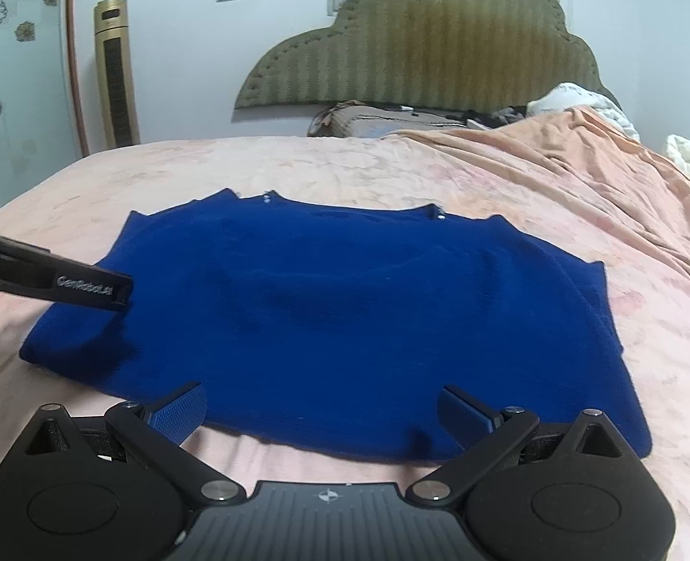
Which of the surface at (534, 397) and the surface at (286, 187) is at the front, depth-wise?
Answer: The surface at (534, 397).
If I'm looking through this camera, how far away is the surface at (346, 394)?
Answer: 18.4 cm.
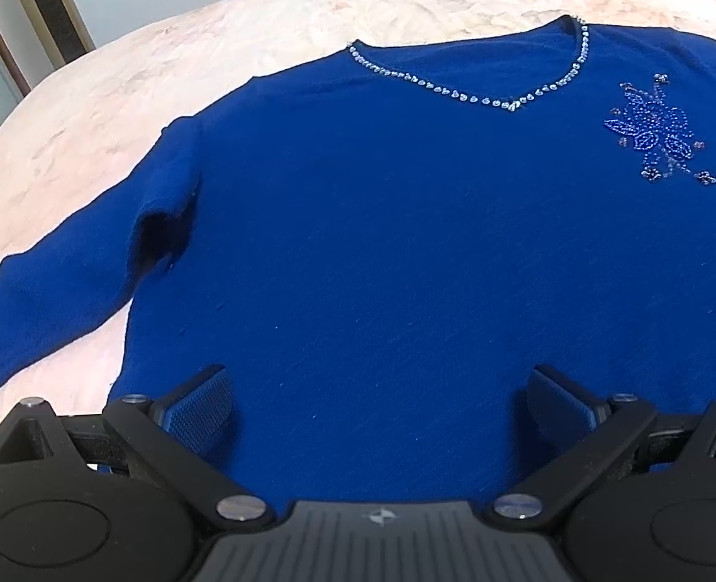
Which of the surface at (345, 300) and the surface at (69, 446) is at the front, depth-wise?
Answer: The surface at (69, 446).
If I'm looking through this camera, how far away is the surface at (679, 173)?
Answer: 19.9 cm.
